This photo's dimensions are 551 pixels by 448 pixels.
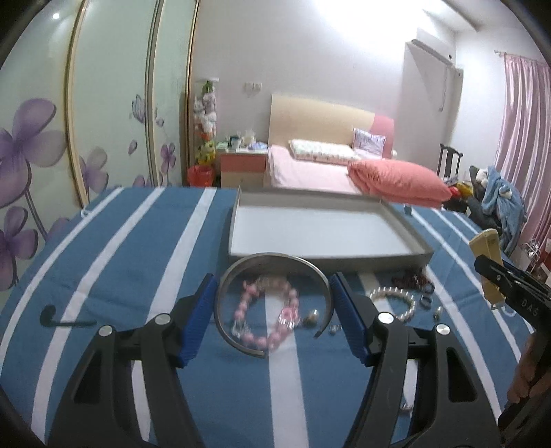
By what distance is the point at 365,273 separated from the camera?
0.923ft

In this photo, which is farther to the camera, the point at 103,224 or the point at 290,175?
the point at 290,175

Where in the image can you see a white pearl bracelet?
[392,298]

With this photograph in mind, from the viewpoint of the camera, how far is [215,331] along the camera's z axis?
0.626ft

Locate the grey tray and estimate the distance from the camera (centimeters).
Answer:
(330,257), 25.5 centimeters

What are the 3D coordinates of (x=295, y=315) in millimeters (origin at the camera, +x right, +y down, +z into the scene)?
(22, 98, 214)

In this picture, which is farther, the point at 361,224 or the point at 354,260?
the point at 361,224

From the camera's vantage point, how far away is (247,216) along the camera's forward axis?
0.382 meters

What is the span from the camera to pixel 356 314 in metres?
0.075

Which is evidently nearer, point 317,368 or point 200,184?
point 317,368

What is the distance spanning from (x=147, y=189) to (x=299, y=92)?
2033 millimetres

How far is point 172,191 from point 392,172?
1271mm

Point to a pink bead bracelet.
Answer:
(267, 315)

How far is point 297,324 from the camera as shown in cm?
20.8

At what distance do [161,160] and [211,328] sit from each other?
65.49 inches

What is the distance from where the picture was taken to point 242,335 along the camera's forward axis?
18.4cm

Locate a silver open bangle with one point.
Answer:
(275,262)

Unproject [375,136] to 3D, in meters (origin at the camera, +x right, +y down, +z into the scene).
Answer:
(1.127, -0.991, 2.045)

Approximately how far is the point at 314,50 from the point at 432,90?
1.717m

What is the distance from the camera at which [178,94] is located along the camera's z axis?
157.2 cm

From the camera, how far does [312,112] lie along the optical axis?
197.7cm
